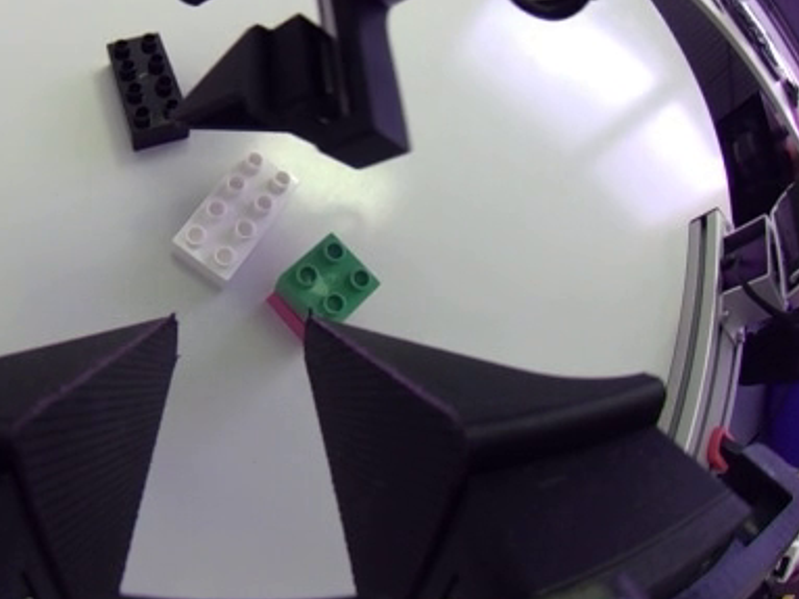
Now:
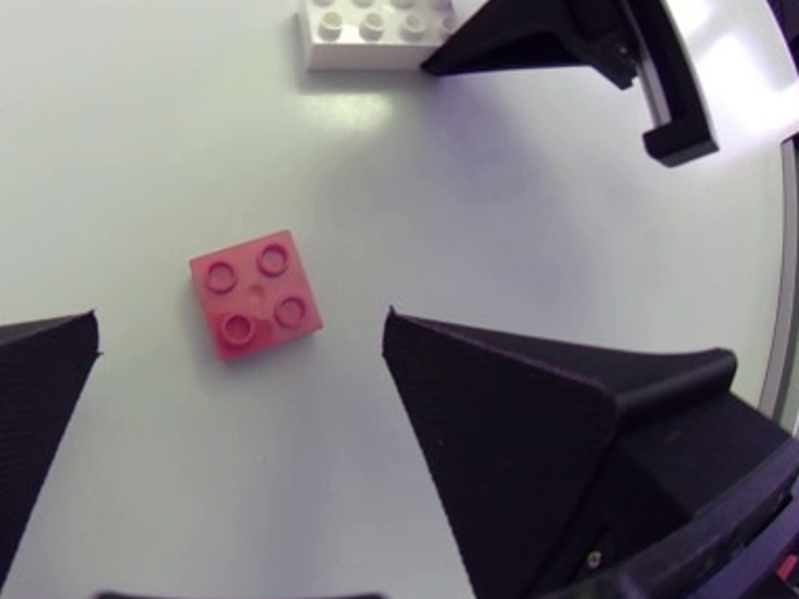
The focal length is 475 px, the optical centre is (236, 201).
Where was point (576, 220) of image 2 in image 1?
[482, 296]
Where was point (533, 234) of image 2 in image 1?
[446, 307]
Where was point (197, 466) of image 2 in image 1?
[207, 463]
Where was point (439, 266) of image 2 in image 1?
[376, 328]
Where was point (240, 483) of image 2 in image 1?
[238, 475]
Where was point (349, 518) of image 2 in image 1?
[313, 502]
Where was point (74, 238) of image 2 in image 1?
[119, 300]
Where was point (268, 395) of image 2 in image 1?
[257, 413]
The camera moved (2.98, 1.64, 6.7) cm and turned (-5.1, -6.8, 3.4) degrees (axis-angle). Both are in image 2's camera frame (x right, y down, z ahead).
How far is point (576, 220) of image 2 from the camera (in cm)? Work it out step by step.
In image 1: (482, 296)
Lens distortion: too large to triangulate
Estimated depth ~ 16.0 cm
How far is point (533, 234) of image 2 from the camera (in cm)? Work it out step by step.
In image 1: (446, 307)
Lens distortion: too large to triangulate
Estimated depth ~ 15.8 cm
